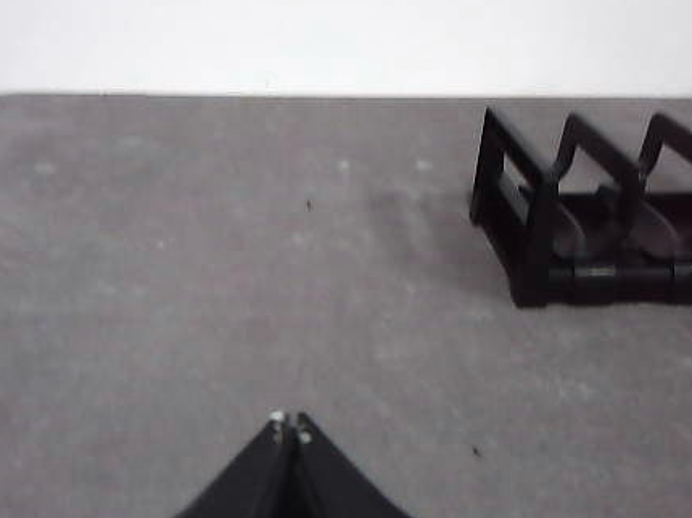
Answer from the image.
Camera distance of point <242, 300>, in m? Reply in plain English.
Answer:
The distance between the lens and point <242, 300> is 0.403 m.
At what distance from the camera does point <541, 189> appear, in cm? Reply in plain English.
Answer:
From the viewpoint of this photo, point <541, 189> is 37.9 cm away.
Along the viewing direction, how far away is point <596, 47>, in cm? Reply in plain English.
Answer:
Seen from the camera, point <596, 47> lies at a depth of 74.7 cm.
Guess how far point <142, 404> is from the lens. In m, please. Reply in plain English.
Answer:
From the lens, point <142, 404> is about 0.322 m away.
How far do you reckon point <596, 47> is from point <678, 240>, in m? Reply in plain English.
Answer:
Point <596, 47> and point <678, 240> sit about 0.377 m from each other.
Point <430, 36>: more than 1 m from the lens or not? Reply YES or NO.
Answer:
NO.
